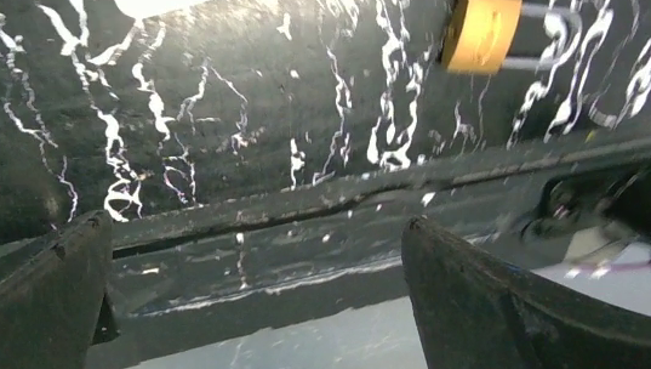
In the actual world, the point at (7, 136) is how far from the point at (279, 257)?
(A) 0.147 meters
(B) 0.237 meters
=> (B)
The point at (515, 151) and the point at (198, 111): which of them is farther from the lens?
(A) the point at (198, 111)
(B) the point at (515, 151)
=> (B)
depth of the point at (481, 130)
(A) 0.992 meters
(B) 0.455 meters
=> (B)
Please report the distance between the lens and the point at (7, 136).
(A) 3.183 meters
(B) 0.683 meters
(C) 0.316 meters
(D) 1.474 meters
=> (C)
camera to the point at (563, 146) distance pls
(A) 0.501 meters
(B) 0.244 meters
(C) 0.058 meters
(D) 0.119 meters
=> (A)
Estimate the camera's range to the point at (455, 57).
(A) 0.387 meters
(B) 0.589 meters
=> (A)
